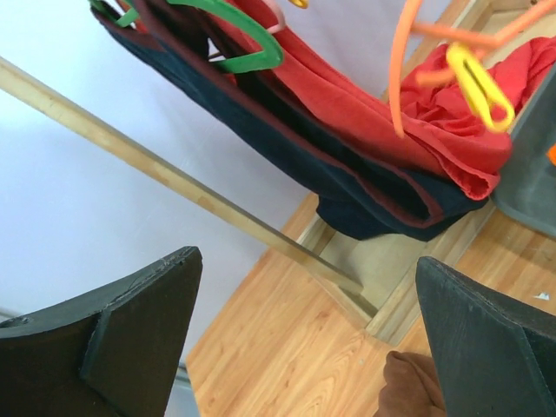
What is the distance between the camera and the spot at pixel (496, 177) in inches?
14.7 inches
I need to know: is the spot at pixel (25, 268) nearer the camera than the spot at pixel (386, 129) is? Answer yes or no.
no
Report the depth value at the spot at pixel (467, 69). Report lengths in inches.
8.4 inches
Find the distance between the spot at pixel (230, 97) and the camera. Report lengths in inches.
11.5 inches
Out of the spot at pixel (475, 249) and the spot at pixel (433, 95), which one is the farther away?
the spot at pixel (433, 95)
